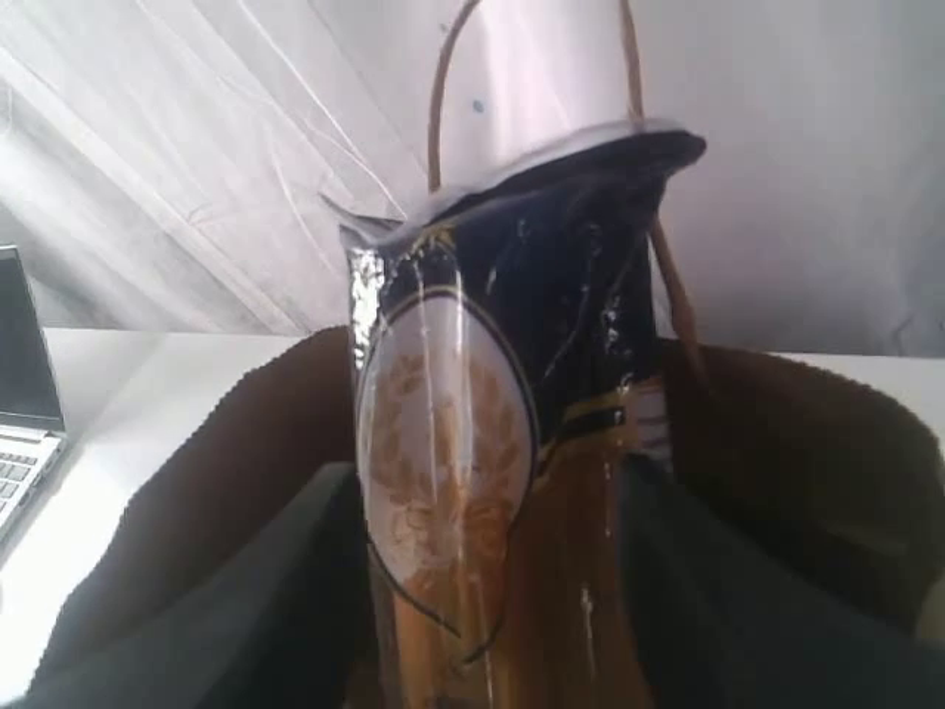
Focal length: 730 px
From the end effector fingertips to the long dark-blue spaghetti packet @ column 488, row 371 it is 1.4 in.
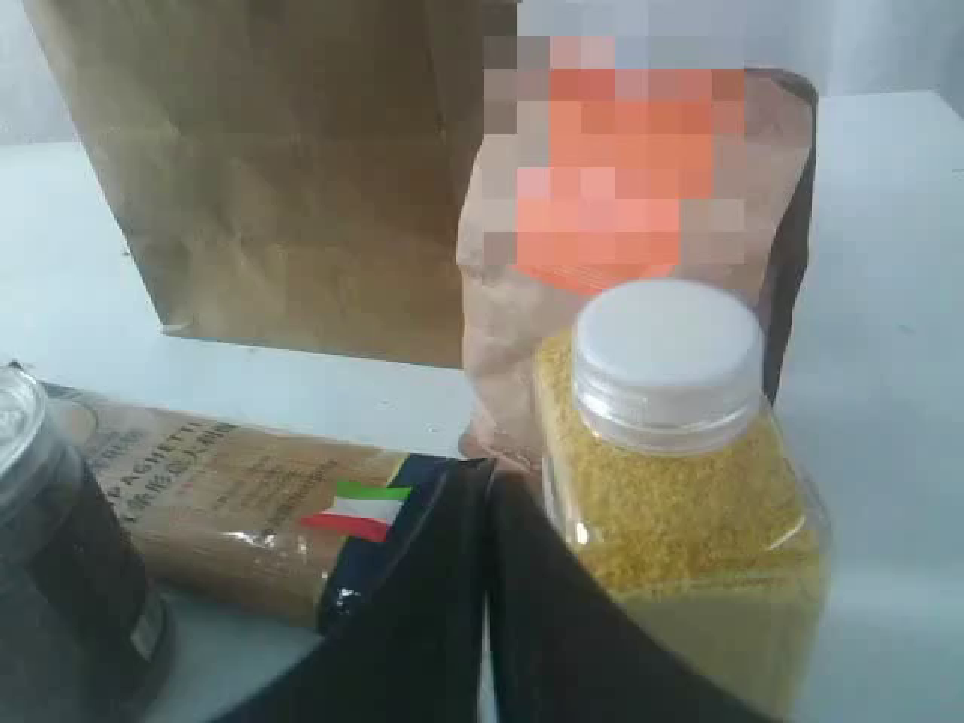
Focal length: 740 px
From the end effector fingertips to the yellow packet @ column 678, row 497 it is 2.3 in.
